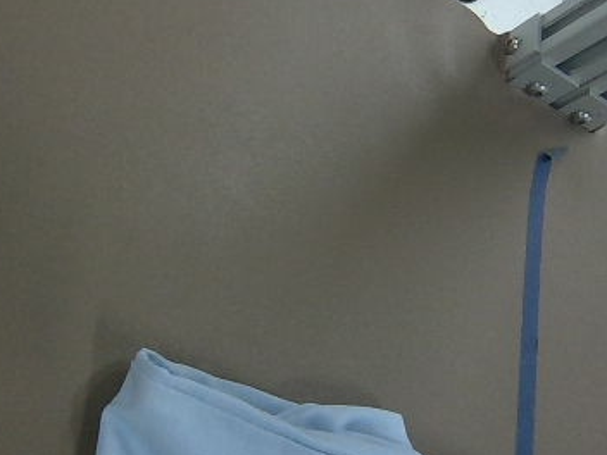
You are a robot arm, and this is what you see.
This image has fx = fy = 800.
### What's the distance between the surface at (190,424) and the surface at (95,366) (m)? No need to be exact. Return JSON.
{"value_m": 0.04}

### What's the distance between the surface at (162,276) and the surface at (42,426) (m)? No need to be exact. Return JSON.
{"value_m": 0.07}

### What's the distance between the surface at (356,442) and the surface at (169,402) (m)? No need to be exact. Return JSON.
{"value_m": 0.08}

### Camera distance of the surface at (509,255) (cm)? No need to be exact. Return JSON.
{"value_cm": 39}

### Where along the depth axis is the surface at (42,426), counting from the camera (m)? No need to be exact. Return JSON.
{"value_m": 0.24}

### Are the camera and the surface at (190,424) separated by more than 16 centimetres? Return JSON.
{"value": true}

